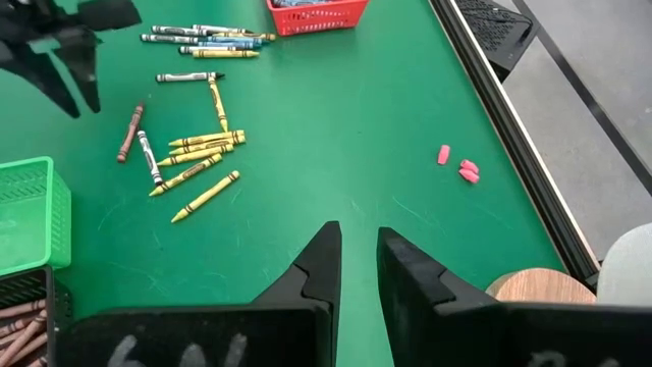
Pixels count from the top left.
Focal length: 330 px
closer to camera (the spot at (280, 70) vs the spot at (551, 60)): The spot at (280, 70)
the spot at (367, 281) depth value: 0.36 metres
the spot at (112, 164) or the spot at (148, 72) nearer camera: The spot at (112, 164)
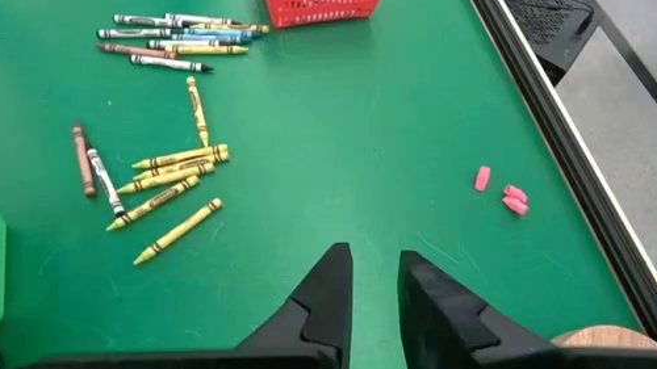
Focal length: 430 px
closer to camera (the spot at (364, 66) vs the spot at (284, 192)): The spot at (284, 192)
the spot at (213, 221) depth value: 0.40 metres
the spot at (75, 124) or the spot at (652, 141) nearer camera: The spot at (75, 124)
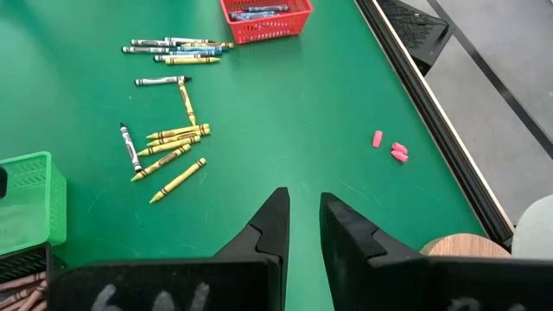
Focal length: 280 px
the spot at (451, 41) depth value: 1.88 metres
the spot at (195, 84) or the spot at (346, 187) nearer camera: The spot at (346, 187)
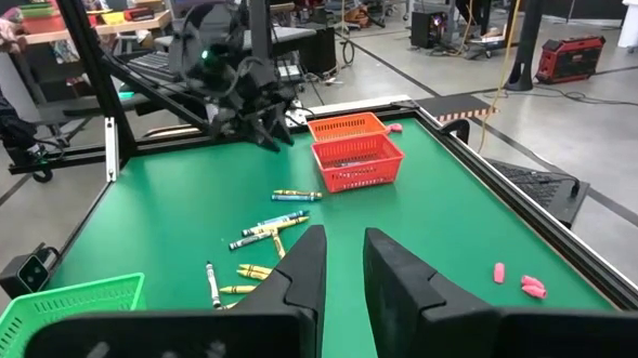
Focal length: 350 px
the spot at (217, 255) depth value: 0.53 metres
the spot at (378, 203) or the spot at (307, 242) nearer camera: The spot at (307, 242)
